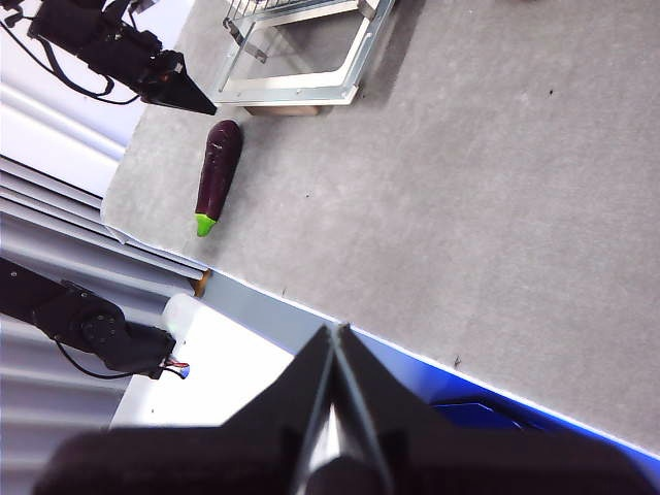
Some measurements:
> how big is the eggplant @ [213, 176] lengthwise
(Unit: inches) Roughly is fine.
6 in
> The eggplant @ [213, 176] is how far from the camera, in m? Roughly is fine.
0.64 m
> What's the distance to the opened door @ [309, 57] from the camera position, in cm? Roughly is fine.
65 cm
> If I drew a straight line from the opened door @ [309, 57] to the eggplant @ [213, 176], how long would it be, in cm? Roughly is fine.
21 cm
